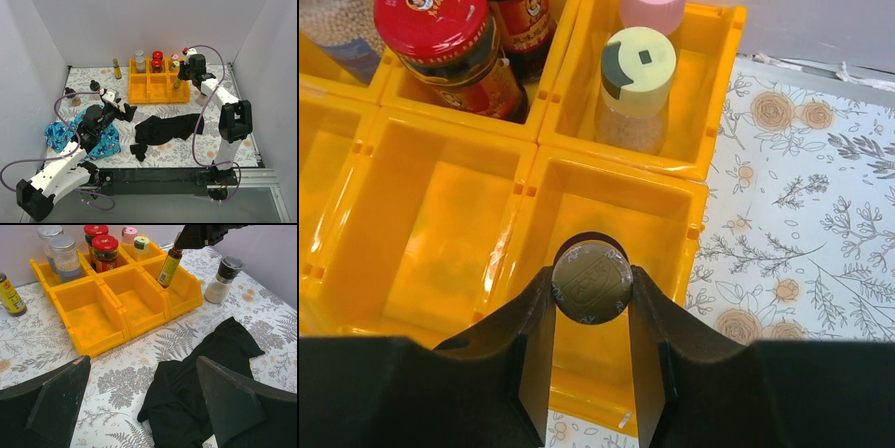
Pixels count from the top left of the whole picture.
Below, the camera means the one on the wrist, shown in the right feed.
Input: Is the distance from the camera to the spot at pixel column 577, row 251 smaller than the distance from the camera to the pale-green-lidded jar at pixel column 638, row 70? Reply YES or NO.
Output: YES
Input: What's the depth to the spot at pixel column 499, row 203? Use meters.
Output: 0.323
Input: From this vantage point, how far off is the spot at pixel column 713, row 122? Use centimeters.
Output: 25.1
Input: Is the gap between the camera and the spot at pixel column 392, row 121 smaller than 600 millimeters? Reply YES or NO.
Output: YES
